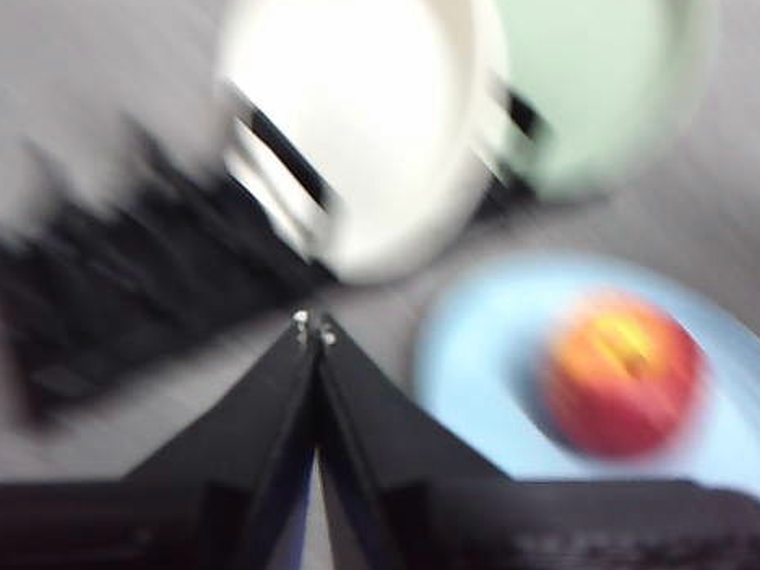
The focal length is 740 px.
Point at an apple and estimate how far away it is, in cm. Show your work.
Location: (621, 384)
Edges: (572, 444), (666, 316)
Span in pixels = sqrt((666 - 572)^2 + (444 - 316)^2) = 159 px
Physical span: about 7.6 cm
Depth = focal length * physical span / span in pixels = 740 * 7.6 / 159 = 35.4 cm
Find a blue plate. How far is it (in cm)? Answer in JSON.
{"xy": [751, 439], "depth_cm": 37.9}
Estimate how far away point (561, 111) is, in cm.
49.2
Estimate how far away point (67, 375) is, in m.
0.360
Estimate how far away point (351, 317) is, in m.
0.433
